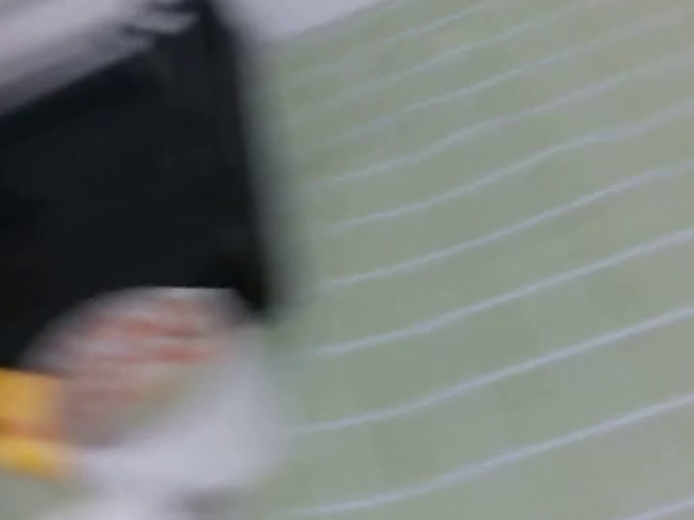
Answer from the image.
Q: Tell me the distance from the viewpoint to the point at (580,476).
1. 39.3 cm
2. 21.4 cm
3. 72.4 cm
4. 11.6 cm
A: 1
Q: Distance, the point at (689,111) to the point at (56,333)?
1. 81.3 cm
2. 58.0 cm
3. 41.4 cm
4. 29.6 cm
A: 4
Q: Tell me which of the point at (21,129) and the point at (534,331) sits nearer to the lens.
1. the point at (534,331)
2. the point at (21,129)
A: 1
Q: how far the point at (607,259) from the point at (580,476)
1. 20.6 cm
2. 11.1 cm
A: 2
